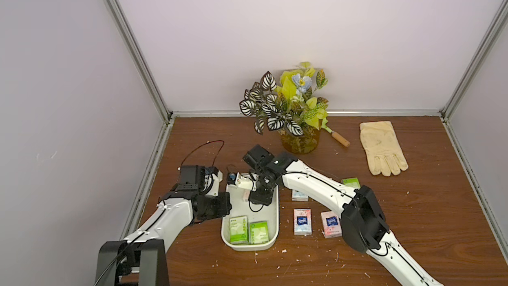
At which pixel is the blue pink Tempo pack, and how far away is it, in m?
(302, 216), 0.913 m
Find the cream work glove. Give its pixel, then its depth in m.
(386, 157), 1.081 m
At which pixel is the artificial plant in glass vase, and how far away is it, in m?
(291, 105), 0.945 m
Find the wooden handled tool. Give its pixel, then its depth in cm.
(341, 140), 112.8 cm
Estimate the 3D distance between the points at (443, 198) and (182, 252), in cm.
85.0
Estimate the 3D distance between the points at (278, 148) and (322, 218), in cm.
32.8
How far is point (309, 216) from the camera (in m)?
0.92
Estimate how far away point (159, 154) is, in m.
1.14
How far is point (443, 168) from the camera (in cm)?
106.9
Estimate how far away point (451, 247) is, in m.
0.88
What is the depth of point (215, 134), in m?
1.19
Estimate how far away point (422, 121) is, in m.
1.22
